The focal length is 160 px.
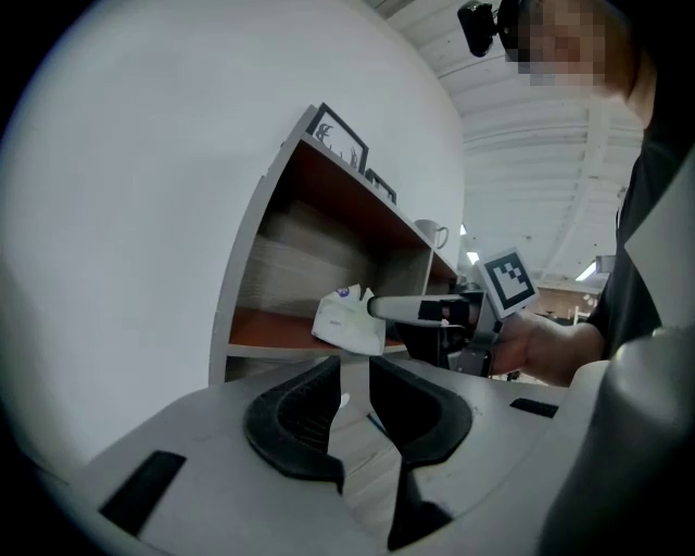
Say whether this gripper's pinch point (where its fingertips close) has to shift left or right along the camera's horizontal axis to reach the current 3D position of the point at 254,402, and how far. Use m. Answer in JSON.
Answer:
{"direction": "left", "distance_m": 0.047}

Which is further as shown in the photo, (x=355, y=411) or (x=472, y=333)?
(x=355, y=411)

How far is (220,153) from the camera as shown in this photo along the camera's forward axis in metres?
0.174

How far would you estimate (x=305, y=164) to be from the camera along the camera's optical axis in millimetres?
168

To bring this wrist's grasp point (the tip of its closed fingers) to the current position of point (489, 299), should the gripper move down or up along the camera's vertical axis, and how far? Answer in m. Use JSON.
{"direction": "up", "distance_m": 0.030}

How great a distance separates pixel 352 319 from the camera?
20.7cm

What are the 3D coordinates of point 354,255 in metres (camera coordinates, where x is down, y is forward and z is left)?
(-0.048, 0.365, -0.003)

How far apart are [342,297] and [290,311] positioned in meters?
0.123

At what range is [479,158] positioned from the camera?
132.8 cm

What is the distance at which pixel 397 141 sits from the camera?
424 mm

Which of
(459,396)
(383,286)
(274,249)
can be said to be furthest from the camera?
(383,286)

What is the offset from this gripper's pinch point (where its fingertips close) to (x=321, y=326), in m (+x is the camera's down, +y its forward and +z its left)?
(0.009, 0.092, 0.048)

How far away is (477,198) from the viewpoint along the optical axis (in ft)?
6.406

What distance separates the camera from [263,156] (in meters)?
0.216

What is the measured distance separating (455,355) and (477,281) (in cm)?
9.0

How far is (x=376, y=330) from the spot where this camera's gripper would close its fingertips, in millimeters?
108

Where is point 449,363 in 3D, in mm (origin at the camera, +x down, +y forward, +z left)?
(102, 165, -113)

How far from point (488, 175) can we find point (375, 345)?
247.1cm

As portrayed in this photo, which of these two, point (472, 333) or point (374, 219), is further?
point (374, 219)

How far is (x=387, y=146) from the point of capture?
393 millimetres

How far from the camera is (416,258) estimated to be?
0.343 m

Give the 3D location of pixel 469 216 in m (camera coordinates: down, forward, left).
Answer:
(-1.065, 2.441, -2.042)

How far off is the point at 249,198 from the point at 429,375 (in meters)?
0.299

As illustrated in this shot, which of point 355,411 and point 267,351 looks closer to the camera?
point 267,351

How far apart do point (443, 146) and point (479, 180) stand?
1591 millimetres

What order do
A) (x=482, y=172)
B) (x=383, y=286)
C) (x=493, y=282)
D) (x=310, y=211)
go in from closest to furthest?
1. (x=493, y=282)
2. (x=310, y=211)
3. (x=383, y=286)
4. (x=482, y=172)

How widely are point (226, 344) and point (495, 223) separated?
138.91 inches
